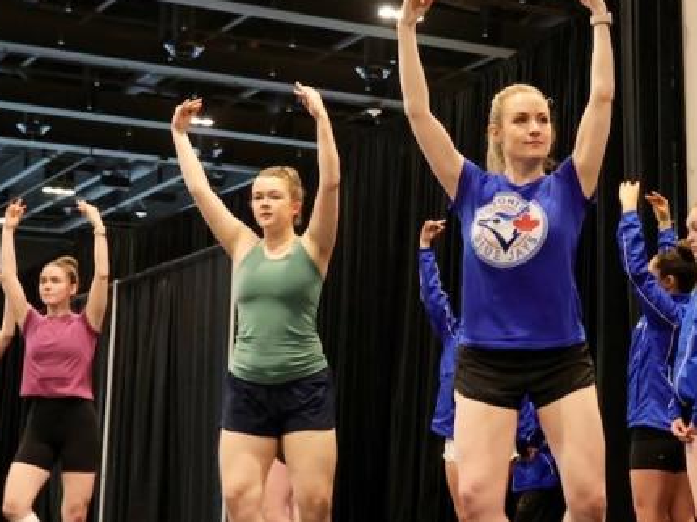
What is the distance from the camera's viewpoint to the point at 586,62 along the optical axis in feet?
26.7

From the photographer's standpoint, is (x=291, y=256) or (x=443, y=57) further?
(x=443, y=57)

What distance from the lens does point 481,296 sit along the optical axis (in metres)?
3.60

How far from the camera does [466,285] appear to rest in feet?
11.9

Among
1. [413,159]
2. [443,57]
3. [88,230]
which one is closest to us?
[413,159]

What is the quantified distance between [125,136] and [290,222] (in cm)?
1182

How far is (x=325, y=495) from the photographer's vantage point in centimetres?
472

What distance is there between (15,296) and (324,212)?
2.29 meters

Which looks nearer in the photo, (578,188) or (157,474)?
(578,188)

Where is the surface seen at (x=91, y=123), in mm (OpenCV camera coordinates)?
(-2762, -1487, 16425)

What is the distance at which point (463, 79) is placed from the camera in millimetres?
13369

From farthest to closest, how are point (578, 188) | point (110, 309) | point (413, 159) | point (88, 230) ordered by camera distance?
point (88, 230)
point (110, 309)
point (413, 159)
point (578, 188)

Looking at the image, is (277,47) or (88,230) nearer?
(277,47)

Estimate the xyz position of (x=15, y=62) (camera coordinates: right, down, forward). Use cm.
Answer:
(-323, -194, 1488)

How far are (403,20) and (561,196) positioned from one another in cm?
60

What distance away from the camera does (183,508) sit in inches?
428

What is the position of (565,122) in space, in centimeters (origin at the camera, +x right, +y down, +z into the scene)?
(122, -79, 831)

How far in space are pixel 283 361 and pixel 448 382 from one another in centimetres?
238

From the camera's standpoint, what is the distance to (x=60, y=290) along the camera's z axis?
652 centimetres

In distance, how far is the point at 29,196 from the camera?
65.4ft

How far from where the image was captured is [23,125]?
628 inches

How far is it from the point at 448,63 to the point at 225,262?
459 centimetres

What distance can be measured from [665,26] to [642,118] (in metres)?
0.45
